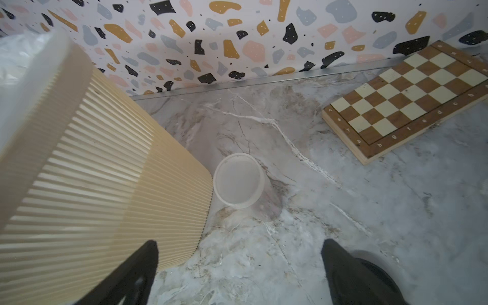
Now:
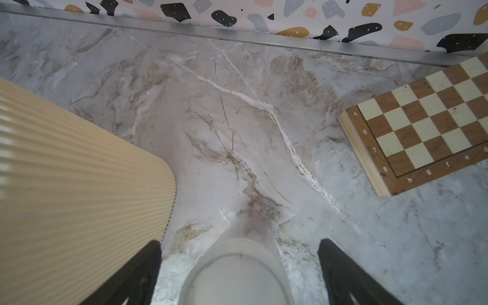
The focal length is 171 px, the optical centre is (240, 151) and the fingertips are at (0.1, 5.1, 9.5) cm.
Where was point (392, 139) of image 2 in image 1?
[361, 120]
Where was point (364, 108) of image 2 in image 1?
[336, 105]
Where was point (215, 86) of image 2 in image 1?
[234, 115]
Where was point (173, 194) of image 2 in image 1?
[211, 188]
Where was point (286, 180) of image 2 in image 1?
[290, 166]
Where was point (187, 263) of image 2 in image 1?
[224, 235]
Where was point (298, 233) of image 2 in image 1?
[303, 202]
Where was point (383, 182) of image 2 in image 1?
[359, 150]
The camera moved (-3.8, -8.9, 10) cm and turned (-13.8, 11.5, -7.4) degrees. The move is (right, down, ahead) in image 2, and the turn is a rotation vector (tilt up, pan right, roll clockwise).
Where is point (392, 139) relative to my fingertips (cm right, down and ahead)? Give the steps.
In image 1: (361, 120)
Lens distortion: small
Without the rotation = (361, 120) rotated by (13.8, -11.5, 7.4) degrees = (326, 94)
Disparity in x = 326 - 392 = -66 px
Pixels from centre = 326 - 240 = 86 px
Depth = (focal length * move right - pixels from centre * move ahead) / disparity = (171 * (-3.8) - 86 * 10) / (-66) = (-649.8 - 860) / (-66) = -1509.8 / (-66) = 22.9 cm
Right of the camera = (x - centre x) * depth / focal length = (392 - 240) * 22.9 / 171 = 20.4 cm
Down from the camera = (y - centre y) * depth / focal length = (139 - 151) * 22.9 / 171 = -1.6 cm
From the fingertips = (right, down, depth) - fingertips = (20.4, -1.6, 22.9) - (0.1, 5.1, 9.5) = (20.3, -6.7, 13.4) cm
If I closed now, would that point be between the fingertips? no
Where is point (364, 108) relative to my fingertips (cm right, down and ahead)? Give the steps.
In image 1: (336, 105)
Lens distortion: small
Without the rotation = (336, 105) rotated by (13.8, -11.5, 7.4) degrees = (308, 75)
Disparity in x = 308 - 364 = -56 px
Pixels from centre = 308 - 240 = 68 px
Depth = (focal length * move right - pixels from centre * move ahead) / disparity = (171 * (-3.8) - 68 * 10) / (-56) = (-649.8 - 680) / (-56) = -1329.8 / (-56) = 23.7 cm
Right of the camera: about 17.2 cm
Down from the camera: about -5.6 cm
From the fingertips = (right, down, depth) - fingertips = (17.2, -5.6, 23.7) - (0.1, 5.1, 9.5) = (17.1, -10.7, 14.2) cm
If I closed now, would that point be between the fingertips? no
